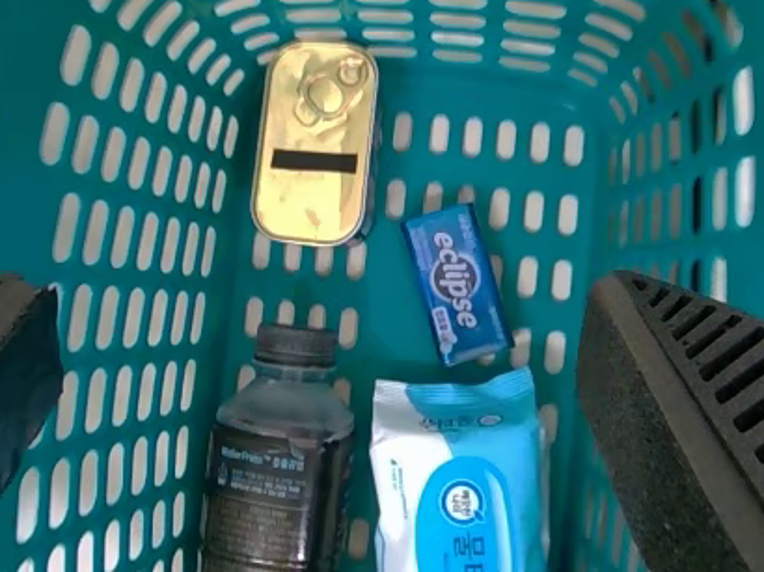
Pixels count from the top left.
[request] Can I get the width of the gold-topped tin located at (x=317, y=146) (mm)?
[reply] 56 mm.
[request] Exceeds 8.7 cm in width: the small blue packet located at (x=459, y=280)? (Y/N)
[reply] N.
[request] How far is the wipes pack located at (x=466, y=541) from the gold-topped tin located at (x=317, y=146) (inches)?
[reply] 7.6 in.
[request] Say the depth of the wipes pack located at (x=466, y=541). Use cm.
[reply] 32.1 cm.
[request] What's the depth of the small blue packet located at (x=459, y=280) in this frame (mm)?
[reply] 363 mm.
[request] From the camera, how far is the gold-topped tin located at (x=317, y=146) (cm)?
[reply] 35.3 cm.
